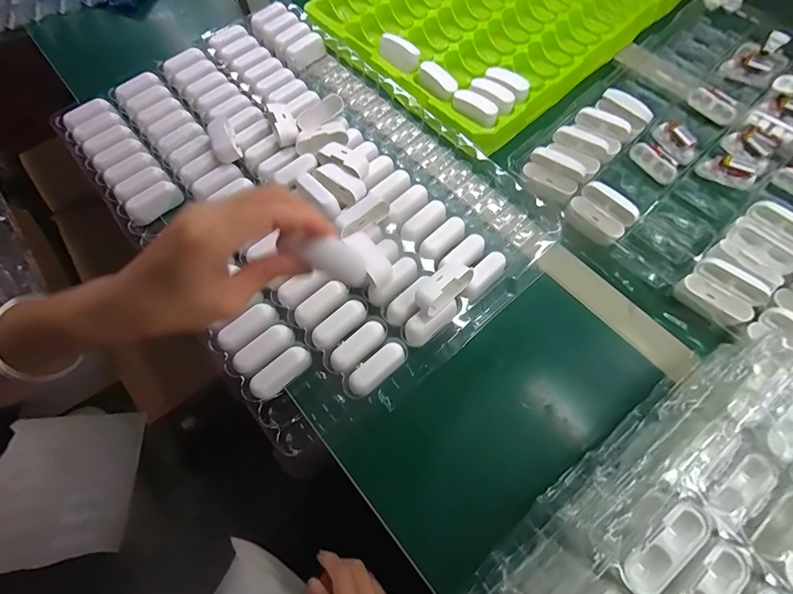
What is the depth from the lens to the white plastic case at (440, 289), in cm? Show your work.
Edges: (418, 307), (467, 266)
Physical size across the line of sight ≈ 6.5 cm
Size in pixels = sqrt((467 - 418)^2 + (307 - 266)^2) = 64 px
Focal length ≈ 350 px
Distance from the camera = focal length * physical size / size in pixels = 350 * 6.5 / 64 = 35.5 cm
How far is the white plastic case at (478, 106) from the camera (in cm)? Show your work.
Edges: (453, 94), (496, 119)
Physical size across the line of sight ≈ 6.5 cm
Size in pixels = sqrt((496 - 453)^2 + (119 - 94)^2) = 50 px
Distance from the camera = focal length * physical size / size in pixels = 350 * 6.5 / 50 = 45.5 cm
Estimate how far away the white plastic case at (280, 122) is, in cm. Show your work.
Edges: (276, 103), (291, 146)
Physical size across the line of sight ≈ 5.7 cm
Size in pixels = sqrt((291 - 276)^2 + (146 - 103)^2) = 46 px
Distance from the camera = focal length * physical size / size in pixels = 350 * 5.7 / 46 = 43.4 cm
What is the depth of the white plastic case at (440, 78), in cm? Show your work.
Edges: (419, 66), (454, 93)
Physical size across the line of sight ≈ 5.9 cm
Size in pixels = sqrt((454 - 419)^2 + (93 - 66)^2) = 44 px
Distance from the camera = focal length * physical size / size in pixels = 350 * 5.9 / 44 = 46.9 cm
